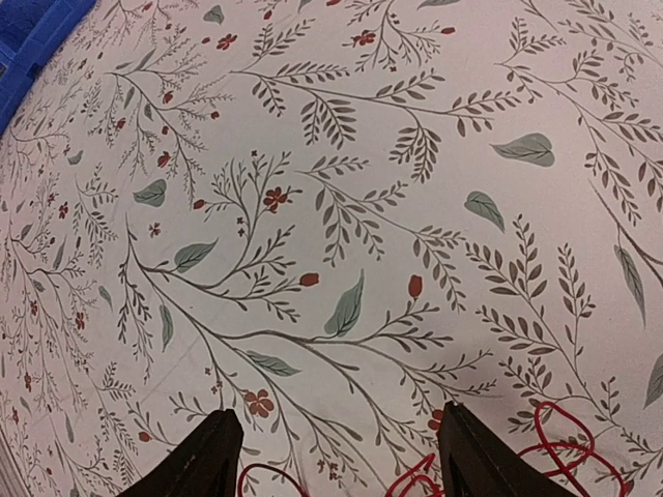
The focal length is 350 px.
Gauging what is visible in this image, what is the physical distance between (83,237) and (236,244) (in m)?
0.152

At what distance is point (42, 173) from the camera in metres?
0.278

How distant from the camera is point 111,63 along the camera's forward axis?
277 millimetres

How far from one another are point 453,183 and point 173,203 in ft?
0.536

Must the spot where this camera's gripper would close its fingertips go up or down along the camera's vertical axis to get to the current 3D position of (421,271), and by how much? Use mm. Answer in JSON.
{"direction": "up", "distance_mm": 41}

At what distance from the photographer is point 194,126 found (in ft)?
0.702

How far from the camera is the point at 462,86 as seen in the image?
6.52 inches

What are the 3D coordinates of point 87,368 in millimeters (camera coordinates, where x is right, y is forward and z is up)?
(-180, 205, -89)

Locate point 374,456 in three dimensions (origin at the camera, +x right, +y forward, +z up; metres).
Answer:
(0.019, 0.143, -0.097)

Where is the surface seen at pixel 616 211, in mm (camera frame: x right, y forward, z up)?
(136, 131, 16)

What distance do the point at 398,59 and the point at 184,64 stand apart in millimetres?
165

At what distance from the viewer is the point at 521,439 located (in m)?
0.125

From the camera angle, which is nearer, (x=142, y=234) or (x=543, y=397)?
(x=543, y=397)

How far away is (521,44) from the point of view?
0.160 meters

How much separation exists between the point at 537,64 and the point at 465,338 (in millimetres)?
152

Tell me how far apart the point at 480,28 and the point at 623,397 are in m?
0.211

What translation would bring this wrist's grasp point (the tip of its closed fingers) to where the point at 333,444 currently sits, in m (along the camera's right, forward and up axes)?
(-0.001, 0.056, -0.042)

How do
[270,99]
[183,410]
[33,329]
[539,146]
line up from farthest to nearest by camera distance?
[33,329]
[270,99]
[183,410]
[539,146]

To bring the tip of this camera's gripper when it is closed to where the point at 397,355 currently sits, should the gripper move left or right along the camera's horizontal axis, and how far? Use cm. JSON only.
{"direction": "right", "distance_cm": 2.7}

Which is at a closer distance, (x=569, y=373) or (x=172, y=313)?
(x=569, y=373)

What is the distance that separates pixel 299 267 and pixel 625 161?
177mm

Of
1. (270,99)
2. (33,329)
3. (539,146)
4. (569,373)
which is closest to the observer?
(569,373)

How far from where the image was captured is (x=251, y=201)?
18.8 cm

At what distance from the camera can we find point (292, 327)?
0.167 m

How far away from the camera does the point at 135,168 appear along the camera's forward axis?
224 millimetres

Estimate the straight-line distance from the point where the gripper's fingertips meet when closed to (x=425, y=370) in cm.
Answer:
6.5

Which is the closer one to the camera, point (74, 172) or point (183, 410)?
point (183, 410)
